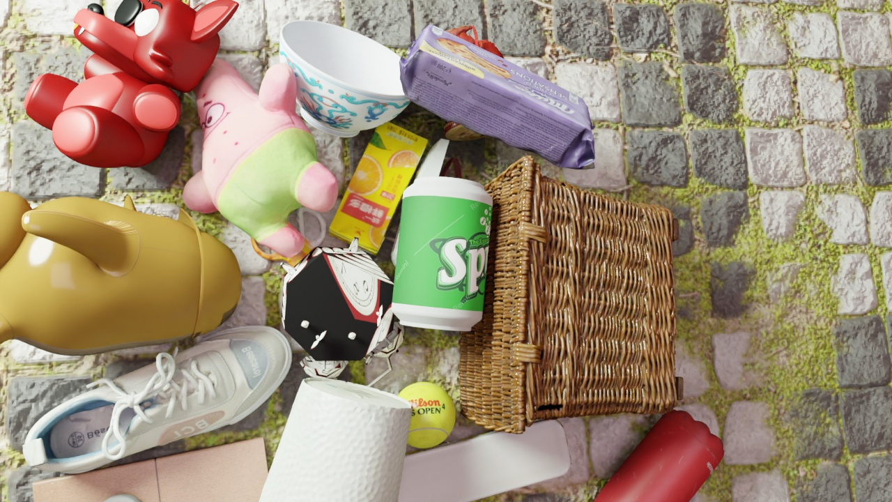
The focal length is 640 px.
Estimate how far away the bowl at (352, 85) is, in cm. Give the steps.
Edge pixels: (279, 59), (400, 59)
True size ≈ 12.3 cm
Apparent size = 400 − 279 = 121 px
Distance from the camera = focal length × true size / apparent size = 640 × 12.3 / 121 = 65.1 cm
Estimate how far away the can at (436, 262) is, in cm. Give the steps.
Edge pixels: (451, 177), (435, 329)
True size ≈ 14.8 cm
Apparent size = √((451 − 435)² + (329 − 177)²) = 153 px
Distance from the camera = focal length × true size / apparent size = 640 × 14.8 / 153 = 61.9 cm
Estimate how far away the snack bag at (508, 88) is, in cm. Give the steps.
Edge pixels: (408, 50), (594, 152)
True size ≈ 20.5 cm
Apparent size = √((594 − 408)² + (152 − 50)²) = 212 px
Distance from the camera = focal length × true size / apparent size = 640 × 20.5 / 212 = 61.9 cm
